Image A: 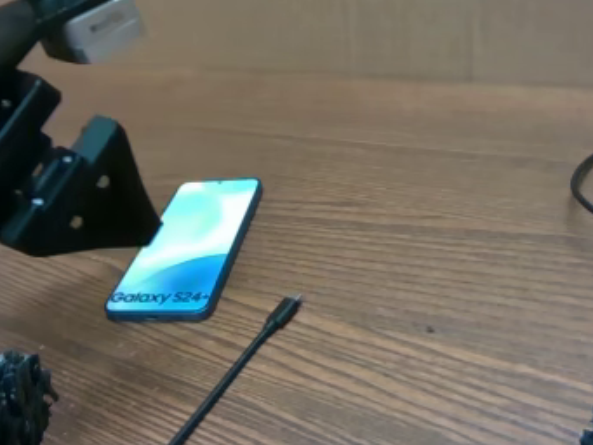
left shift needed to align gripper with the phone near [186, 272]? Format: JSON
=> {"answer": true}
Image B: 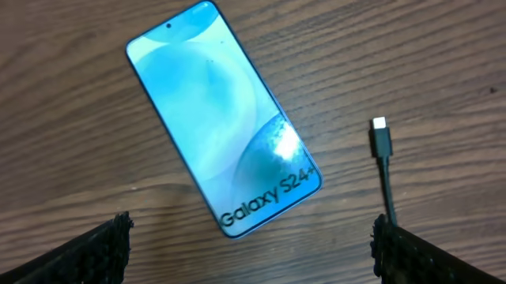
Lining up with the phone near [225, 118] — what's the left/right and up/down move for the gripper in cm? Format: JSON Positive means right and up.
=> {"right_cm": -1.8, "up_cm": 1.0}
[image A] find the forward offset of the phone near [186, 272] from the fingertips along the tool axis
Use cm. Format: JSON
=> {"answer_cm": 25.5}
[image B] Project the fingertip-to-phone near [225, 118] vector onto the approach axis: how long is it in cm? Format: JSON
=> {"answer_cm": 9.4}
